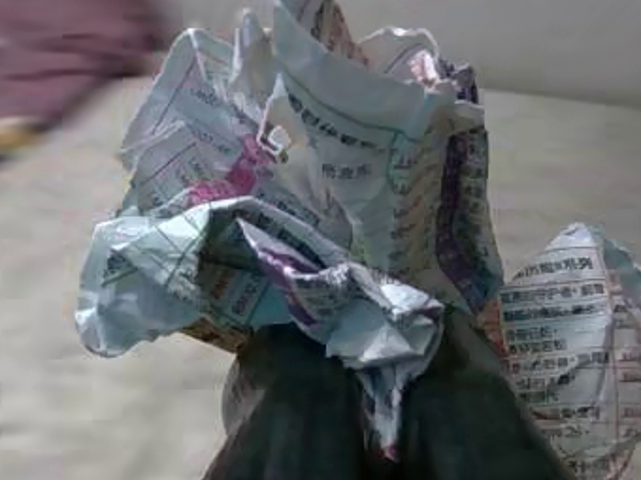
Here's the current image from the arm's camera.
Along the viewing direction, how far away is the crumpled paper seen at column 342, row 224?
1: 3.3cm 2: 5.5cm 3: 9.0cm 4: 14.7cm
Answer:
3
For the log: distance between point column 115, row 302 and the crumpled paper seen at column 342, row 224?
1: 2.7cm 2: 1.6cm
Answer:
1
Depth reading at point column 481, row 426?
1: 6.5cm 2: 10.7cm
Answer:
1
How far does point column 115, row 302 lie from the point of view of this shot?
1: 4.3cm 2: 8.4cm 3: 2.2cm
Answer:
2
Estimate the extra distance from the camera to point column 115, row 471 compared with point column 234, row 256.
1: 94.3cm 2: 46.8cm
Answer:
2
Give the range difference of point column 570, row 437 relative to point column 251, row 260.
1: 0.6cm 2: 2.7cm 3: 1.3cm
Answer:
2
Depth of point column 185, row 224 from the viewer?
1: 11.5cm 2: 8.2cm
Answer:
2
